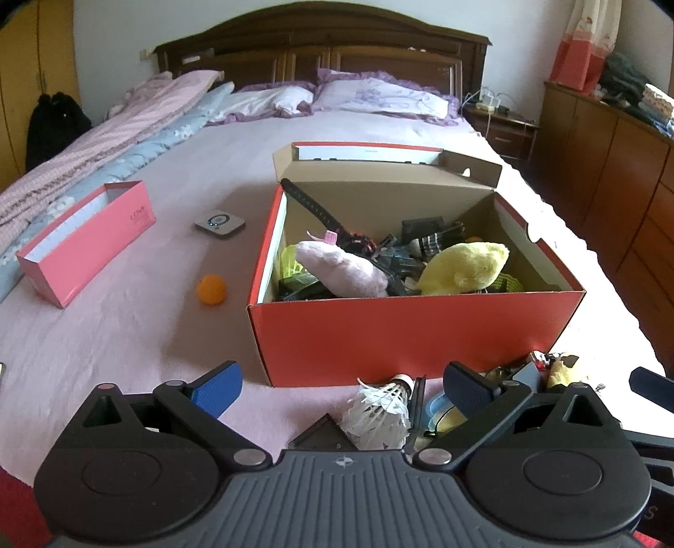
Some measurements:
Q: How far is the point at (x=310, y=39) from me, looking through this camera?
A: ~142.9 centimetres
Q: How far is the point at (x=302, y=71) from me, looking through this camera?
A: ~149.9 centimetres
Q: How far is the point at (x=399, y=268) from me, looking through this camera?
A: ~36.8 centimetres
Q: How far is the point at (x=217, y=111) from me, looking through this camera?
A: ~131.6 centimetres
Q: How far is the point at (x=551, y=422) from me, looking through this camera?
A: ~6.5 centimetres
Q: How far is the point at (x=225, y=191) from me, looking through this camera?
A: ~66.9 centimetres
